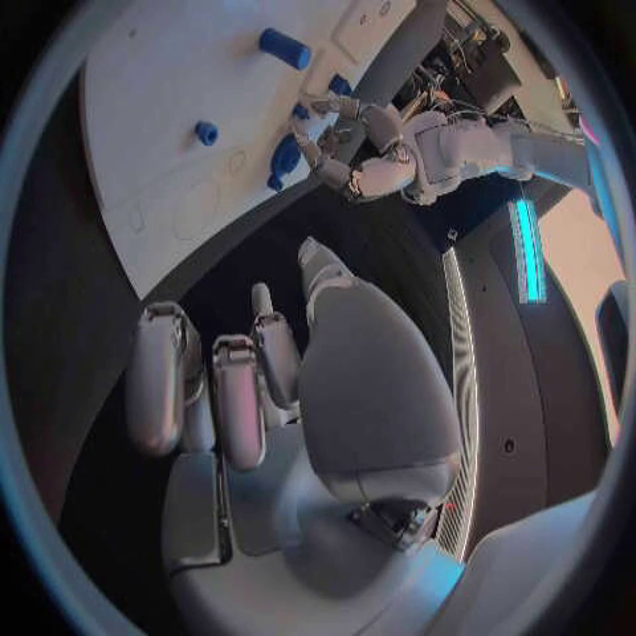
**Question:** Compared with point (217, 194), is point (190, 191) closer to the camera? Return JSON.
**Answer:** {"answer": true}

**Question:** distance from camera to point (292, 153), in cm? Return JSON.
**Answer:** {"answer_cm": 22.2}

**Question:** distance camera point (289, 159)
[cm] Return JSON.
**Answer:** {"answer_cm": 22.9}

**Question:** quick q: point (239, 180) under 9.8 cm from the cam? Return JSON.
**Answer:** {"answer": false}

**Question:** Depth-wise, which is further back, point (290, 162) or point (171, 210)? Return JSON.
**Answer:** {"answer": "point (290, 162)"}

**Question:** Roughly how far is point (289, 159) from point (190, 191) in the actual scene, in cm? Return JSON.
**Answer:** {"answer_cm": 15.8}

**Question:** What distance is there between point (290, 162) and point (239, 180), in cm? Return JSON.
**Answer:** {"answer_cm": 9.1}

